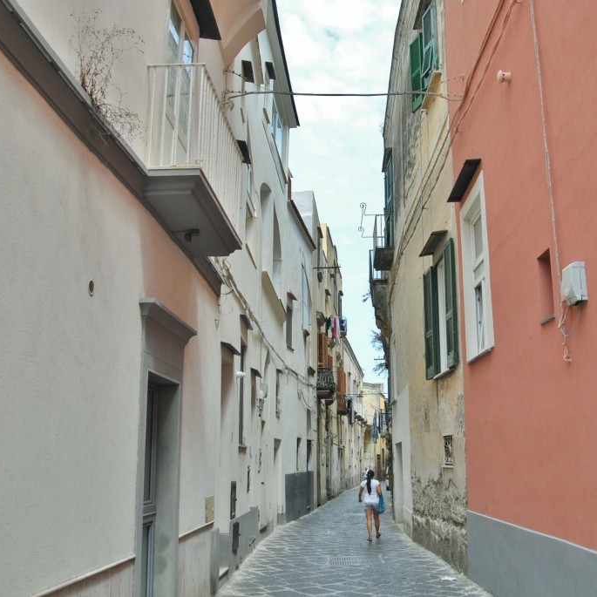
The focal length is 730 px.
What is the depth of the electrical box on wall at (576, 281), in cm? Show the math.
Opposite edges: (572, 262), (575, 305)
Physical span: about 31.0 cm
Span in the image = sqrt((575 - 572)^2 + (305 - 262)^2) = 43 px
Distance from the camera = focal length * physical span / span in the image = 730 * 31.0 / 43 = 526.3 cm
